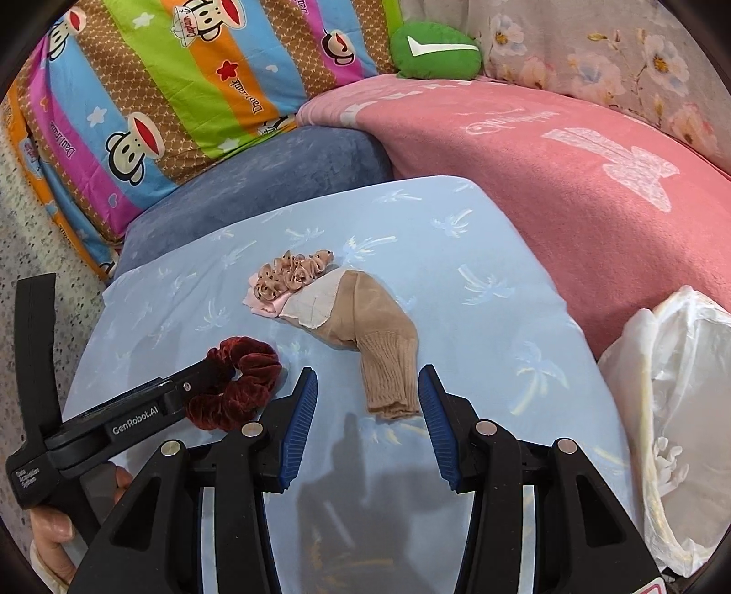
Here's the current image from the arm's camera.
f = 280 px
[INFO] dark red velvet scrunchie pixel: (x=242, y=379)
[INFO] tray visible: 0
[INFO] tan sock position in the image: (x=365, y=315)
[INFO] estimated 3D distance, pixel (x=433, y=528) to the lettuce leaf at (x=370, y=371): lettuce leaf not found
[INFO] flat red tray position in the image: not in this picture
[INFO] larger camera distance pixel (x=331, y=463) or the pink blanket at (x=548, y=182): the pink blanket at (x=548, y=182)
